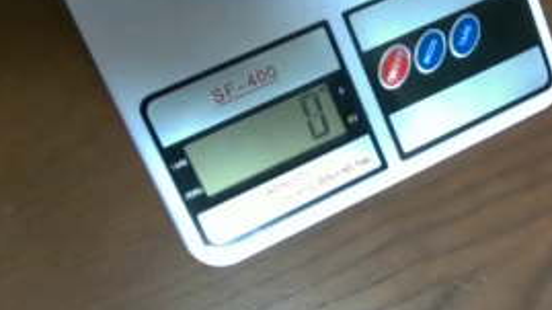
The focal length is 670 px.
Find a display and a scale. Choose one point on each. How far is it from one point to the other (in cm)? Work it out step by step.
Display: at (298, 126), depth ≈ 22.4 cm
Scale: at (321, 46), depth ≈ 22.4 cm
Gap across the image ≈ 2.8 cm
Depth gap = 22.4 − 22.4 = 0.0 cm
Distance = √(gap across the image² + depth gap²) = √(2.8² + 0.0²) = 2.8 cm
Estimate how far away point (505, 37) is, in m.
0.243
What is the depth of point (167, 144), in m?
0.212
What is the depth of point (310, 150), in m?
0.226
